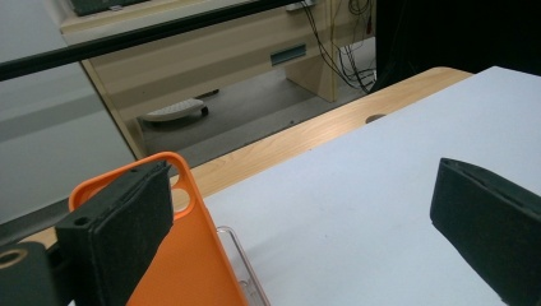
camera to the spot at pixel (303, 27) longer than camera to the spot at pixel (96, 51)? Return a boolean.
True
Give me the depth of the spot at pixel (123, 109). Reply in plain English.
I'd say 4.1 feet.
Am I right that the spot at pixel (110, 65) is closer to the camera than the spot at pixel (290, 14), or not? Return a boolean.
True
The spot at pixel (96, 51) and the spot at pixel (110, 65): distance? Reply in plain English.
About 1.2 feet, straight-line.
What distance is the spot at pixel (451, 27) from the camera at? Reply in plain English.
I'd estimate 4.3 feet.
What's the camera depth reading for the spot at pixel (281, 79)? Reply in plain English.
Roughly 7.1 feet from the viewpoint.
